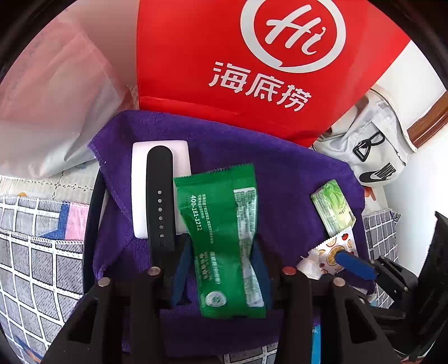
Query: Estimate the real-world distance between the red bag located at [195, 56] and the spot at [225, 101]. Measure in m.
Result: About 0.055m
Query: Measure the straight-line distance from the spot at [94, 225] to the purple towel located at [280, 174]. Measure in m.
Result: About 0.204m
Query: Depth of the purple towel located at [280, 174] from the viewer, in m?
Result: About 0.205m
Query: What is the distance between the spot at [285, 130] and the spot at [278, 194], measured point to point, in m?
Result: About 0.076m
